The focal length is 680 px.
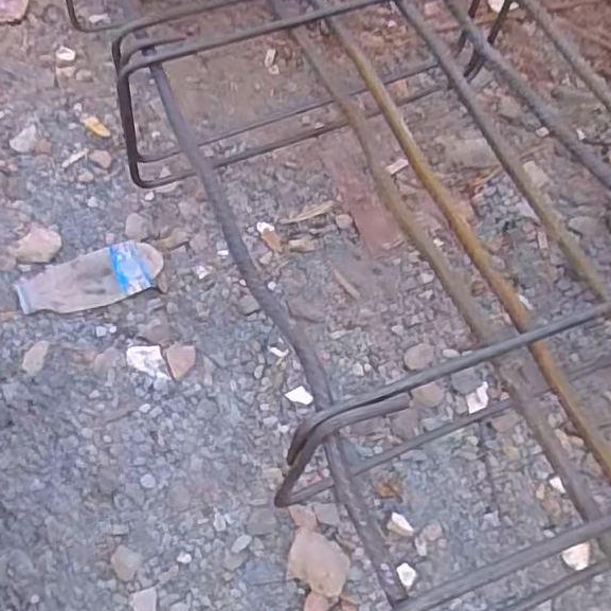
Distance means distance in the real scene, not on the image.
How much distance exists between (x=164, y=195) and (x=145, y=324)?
6.17 inches

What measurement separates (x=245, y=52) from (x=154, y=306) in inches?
14.81

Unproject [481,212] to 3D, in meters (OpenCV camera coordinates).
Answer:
(0.181, -0.098, 0.732)

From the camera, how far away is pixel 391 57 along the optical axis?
864 mm

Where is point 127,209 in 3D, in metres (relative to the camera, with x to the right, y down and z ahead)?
(-0.188, -0.101, 0.694)

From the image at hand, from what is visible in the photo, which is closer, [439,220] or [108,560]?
[108,560]

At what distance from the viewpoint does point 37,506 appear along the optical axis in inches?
20.89

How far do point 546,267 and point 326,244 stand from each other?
0.220m

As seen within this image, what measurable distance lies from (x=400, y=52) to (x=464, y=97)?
0.113 meters

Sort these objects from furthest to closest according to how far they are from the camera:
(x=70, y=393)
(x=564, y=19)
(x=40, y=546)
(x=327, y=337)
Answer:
(x=564, y=19), (x=327, y=337), (x=70, y=393), (x=40, y=546)

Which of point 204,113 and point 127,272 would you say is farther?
point 204,113

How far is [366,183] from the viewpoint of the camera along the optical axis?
29.13 inches

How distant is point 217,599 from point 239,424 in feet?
0.461

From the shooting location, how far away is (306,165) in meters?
0.746

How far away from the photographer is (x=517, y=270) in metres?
0.701

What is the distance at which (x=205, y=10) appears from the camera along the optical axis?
0.782 metres

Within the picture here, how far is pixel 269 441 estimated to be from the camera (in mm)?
582

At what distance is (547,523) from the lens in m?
0.569

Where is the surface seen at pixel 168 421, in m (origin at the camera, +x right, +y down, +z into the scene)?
(-0.119, 0.101, 0.579)

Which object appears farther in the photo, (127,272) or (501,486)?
(127,272)

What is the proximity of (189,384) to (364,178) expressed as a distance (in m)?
0.306

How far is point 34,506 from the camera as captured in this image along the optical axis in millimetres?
531

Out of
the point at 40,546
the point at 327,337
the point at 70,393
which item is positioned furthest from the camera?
the point at 327,337
